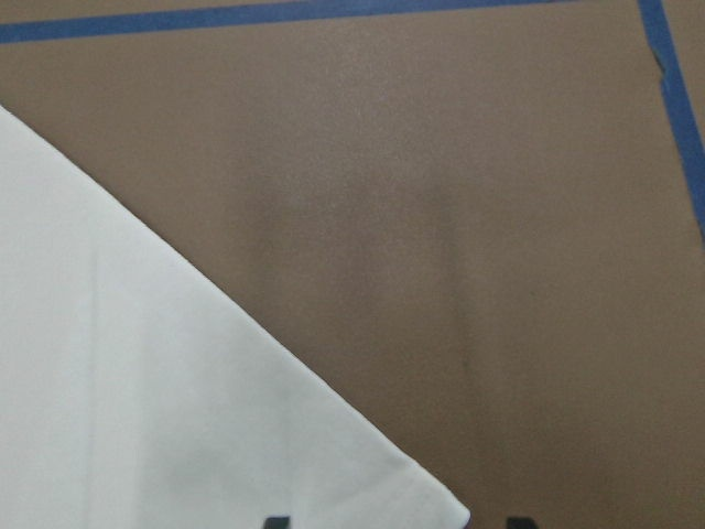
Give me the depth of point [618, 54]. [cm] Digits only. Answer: 20.2
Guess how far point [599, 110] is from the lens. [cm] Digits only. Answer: 19.5
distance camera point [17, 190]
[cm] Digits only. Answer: 19.4
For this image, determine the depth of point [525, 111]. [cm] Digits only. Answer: 19.6
